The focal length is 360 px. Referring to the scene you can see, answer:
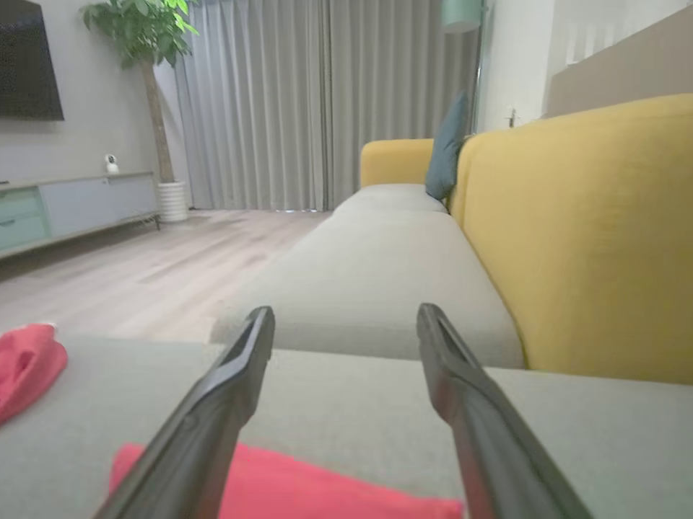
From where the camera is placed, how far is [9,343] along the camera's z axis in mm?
374

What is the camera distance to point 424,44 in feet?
11.02

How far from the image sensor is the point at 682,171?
40.5cm

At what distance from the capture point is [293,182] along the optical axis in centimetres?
388.3

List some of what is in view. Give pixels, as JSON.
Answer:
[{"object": "red fabric", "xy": [312, 482]}]

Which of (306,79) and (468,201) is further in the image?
(306,79)

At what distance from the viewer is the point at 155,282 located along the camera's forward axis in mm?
1816

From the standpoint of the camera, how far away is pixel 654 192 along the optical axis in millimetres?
416

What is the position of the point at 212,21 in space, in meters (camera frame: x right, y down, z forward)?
(-1.320, -2.348, 3.616)

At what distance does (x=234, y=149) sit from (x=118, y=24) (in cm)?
139.2

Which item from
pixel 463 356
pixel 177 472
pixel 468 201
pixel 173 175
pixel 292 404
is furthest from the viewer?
pixel 173 175

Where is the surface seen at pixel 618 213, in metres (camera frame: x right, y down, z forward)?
(0.331, -0.056, 0.436)

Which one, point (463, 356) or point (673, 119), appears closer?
point (463, 356)

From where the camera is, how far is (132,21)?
2862 mm

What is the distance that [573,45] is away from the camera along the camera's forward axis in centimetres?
148.0

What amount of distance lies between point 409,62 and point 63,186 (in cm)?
297.3

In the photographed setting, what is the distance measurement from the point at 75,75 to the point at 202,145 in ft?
4.52

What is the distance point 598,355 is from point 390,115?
343.9 cm
